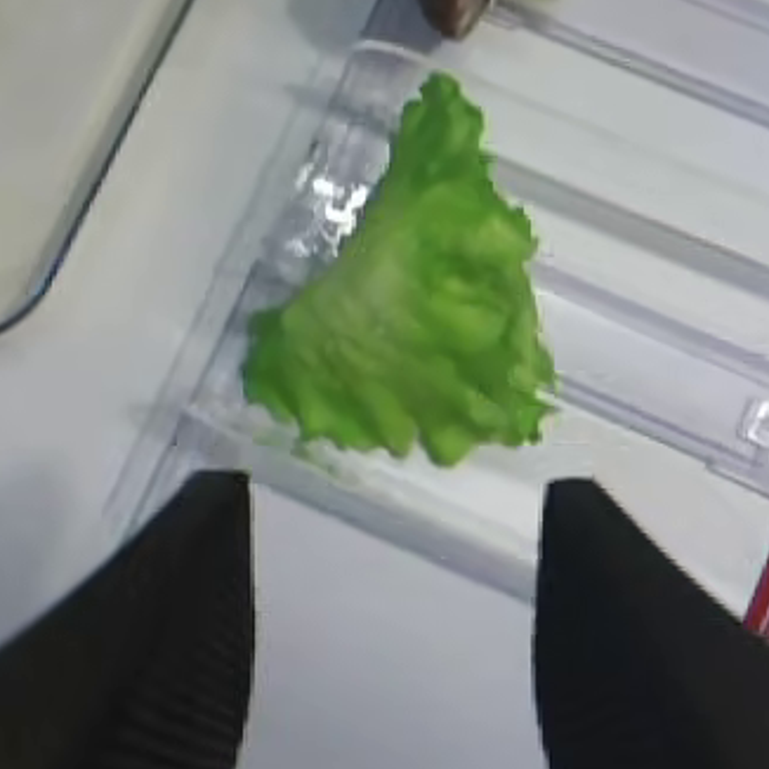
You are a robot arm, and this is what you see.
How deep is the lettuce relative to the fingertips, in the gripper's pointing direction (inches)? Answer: 5.9
